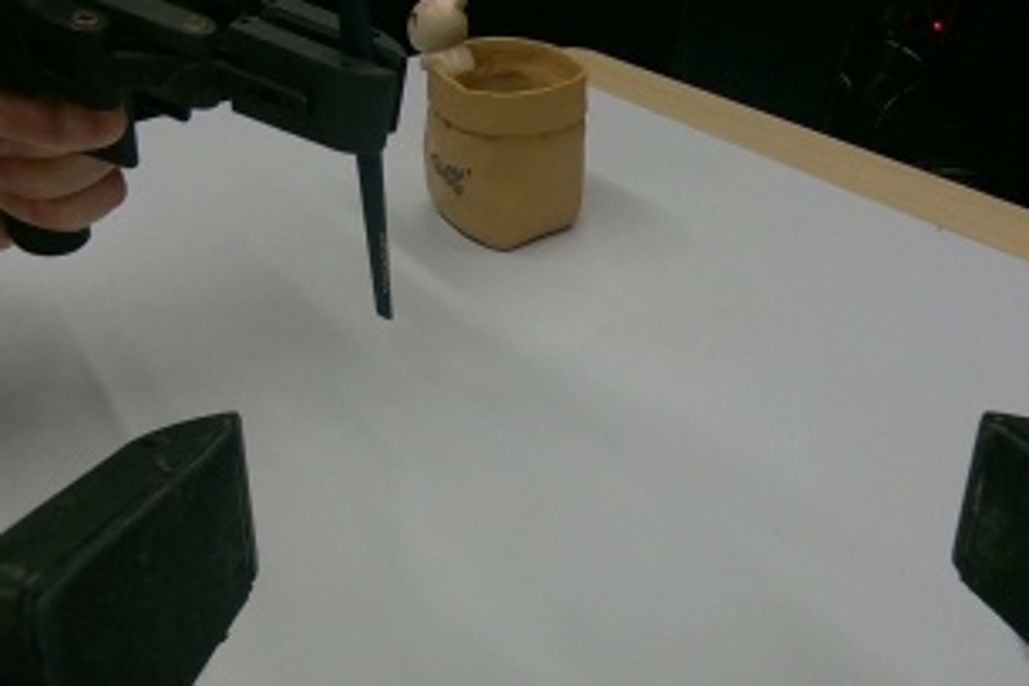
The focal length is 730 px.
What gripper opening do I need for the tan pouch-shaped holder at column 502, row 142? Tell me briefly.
Just about 7.5 centimeters.
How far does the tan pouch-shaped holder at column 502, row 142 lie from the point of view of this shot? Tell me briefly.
Estimated at 31.7 centimeters.
